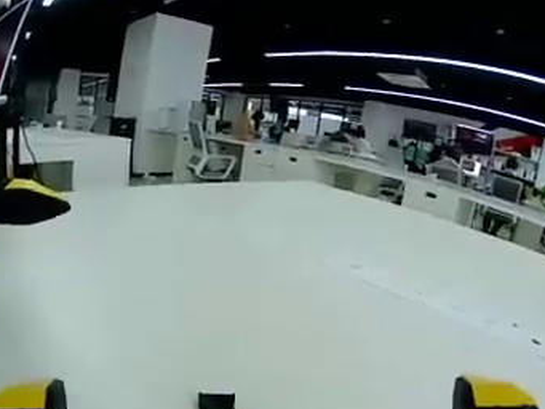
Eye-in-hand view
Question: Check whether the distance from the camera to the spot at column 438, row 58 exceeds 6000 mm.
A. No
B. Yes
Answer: A

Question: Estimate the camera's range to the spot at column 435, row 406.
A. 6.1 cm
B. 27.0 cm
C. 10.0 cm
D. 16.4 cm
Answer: D

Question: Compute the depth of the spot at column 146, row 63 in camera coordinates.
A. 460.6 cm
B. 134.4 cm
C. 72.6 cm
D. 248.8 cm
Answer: A

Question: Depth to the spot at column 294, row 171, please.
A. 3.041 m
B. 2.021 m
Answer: A

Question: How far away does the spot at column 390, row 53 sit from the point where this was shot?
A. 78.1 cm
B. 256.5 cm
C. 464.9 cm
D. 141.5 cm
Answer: C

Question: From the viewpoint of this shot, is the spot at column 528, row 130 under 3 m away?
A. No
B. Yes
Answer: A

